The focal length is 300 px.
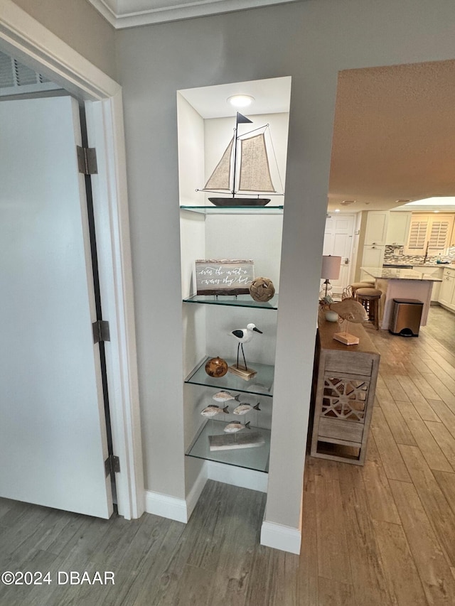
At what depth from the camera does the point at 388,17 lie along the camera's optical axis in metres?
0.99

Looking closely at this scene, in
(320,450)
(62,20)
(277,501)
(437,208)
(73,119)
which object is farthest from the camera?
(437,208)

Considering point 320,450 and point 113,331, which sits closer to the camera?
point 113,331

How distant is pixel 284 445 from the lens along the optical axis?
143 centimetres

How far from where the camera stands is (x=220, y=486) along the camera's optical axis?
6.47 feet

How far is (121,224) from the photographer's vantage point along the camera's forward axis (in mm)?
1344

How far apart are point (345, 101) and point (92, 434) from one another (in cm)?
205

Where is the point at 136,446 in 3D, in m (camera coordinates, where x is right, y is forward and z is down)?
(-0.49, 1.62, 0.78)

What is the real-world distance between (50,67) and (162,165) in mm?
474

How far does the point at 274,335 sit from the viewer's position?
1667mm

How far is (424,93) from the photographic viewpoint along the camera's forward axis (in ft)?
4.11

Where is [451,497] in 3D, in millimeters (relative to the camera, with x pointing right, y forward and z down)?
(1438, 1912, 1253)

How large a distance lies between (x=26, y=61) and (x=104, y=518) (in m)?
2.14

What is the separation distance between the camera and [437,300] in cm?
705

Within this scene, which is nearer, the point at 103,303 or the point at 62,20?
the point at 62,20

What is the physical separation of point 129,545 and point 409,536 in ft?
5.03

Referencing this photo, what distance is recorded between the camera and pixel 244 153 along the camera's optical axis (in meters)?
1.35

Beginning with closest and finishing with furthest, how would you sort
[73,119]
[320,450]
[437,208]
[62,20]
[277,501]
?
[62,20] < [73,119] < [277,501] < [320,450] < [437,208]

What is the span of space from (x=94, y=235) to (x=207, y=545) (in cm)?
170

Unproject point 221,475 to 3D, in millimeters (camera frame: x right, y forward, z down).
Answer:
(-41, 1992, 1158)

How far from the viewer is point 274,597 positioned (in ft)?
4.42

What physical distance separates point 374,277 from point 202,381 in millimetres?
4777
